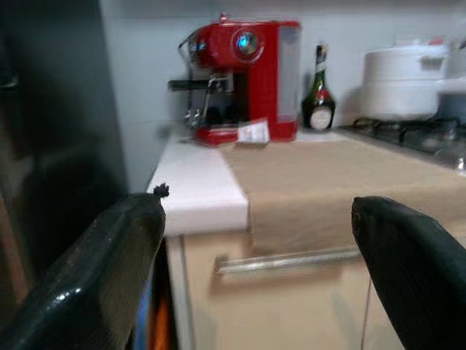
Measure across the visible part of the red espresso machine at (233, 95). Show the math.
True size ≈ 25.9 cm
Edge pixels: (232, 140), (235, 21)
Size in the image = √((235 - 232)² + (140 - 21)²) = 119 px
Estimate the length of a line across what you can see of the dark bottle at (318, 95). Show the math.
True size ≈ 23.3 cm
Edge pixels: (318, 45), (318, 130)
Size in the image = 130 - 45 = 85 px
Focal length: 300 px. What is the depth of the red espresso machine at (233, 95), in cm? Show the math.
Distance from the camera = focal length × true size / size in the image = 300 × 25.9 / 119 = 65.3 cm
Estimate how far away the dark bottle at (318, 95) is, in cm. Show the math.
Distance from the camera = focal length × true size / size in the image = 300 × 23.3 / 85 = 82.2 cm
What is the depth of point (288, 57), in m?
0.678
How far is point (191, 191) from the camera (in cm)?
41.1
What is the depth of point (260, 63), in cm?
66.7
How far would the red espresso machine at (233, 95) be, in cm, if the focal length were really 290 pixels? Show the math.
Distance from the camera = focal length × true size / size in the image = 290 × 25.9 / 119 = 63.1 cm
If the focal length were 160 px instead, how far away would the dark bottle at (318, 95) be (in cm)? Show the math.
Distance from the camera = focal length × true size / size in the image = 160 × 23.3 / 85 = 43.9 cm
